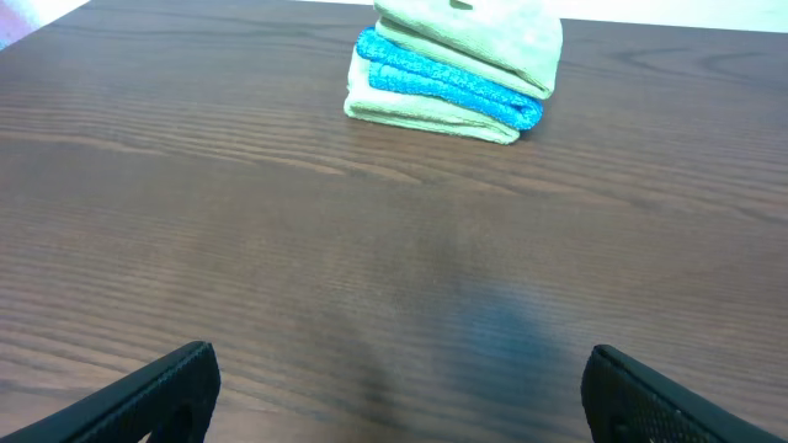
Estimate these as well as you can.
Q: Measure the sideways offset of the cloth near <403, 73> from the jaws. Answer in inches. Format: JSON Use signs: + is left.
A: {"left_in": -0.2}
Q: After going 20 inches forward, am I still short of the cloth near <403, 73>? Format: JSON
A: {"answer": false}
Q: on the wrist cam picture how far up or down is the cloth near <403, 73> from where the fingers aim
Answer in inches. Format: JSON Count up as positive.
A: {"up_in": 1.5}
